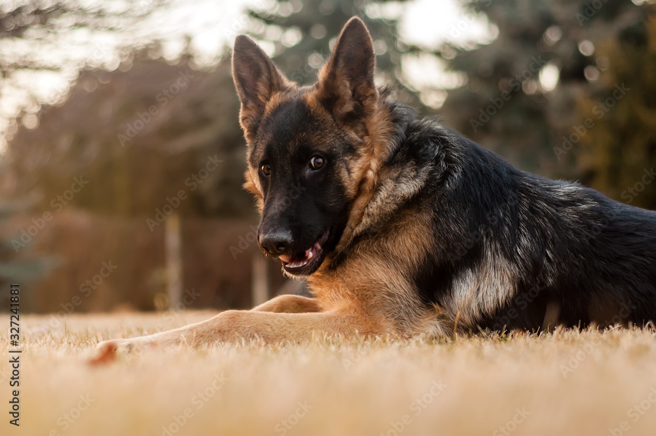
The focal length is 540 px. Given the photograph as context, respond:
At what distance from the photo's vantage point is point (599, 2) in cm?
1608

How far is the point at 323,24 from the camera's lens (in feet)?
62.9

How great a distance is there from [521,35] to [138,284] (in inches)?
566

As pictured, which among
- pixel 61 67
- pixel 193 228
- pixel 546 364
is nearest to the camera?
pixel 546 364

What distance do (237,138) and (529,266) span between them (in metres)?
16.8

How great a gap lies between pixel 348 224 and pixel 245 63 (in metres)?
1.75

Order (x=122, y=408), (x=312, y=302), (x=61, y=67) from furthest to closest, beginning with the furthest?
1. (x=61, y=67)
2. (x=312, y=302)
3. (x=122, y=408)

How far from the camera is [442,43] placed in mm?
18500

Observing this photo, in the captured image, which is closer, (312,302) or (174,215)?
(312,302)

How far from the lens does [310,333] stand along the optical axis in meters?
3.22

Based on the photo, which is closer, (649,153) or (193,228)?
(649,153)

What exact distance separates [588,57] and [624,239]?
49.9 ft

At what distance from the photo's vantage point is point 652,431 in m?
1.32

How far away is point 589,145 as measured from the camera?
12.3m

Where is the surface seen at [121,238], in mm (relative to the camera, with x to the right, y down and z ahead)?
(-5834, 584, 15164)

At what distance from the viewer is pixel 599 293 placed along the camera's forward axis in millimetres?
3418

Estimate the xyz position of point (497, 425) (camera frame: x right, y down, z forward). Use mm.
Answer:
(435, 533, 1376)

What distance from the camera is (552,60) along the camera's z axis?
16859 millimetres

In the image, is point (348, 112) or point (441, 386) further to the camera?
point (348, 112)

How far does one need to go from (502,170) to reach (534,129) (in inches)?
571

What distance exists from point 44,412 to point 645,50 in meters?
13.4

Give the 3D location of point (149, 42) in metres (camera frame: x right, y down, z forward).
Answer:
(-3.37, -3.32, 10.14)

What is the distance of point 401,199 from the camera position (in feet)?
12.1
